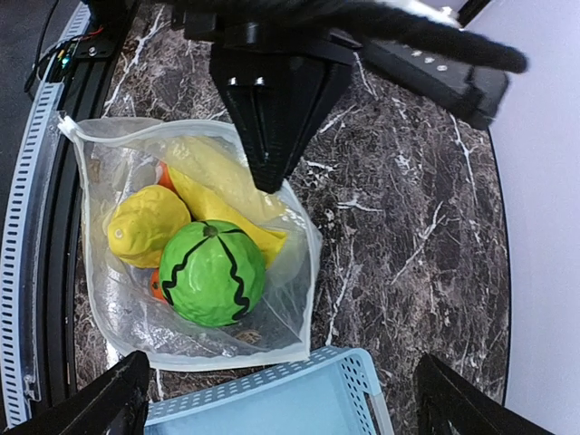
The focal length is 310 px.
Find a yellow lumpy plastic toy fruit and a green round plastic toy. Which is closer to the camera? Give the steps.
Yellow lumpy plastic toy fruit: pixel (154, 213), depth ≈ 22.2 cm
Green round plastic toy: pixel (212, 269), depth ≈ 19.2 cm
Compare the depths: 19.2 < 22.2
Closer to the camera: green round plastic toy
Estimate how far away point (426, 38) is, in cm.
8.2
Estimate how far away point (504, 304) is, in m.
0.457
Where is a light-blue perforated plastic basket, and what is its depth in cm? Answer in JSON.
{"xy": [317, 396], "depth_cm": 35.7}
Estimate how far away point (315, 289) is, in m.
0.392
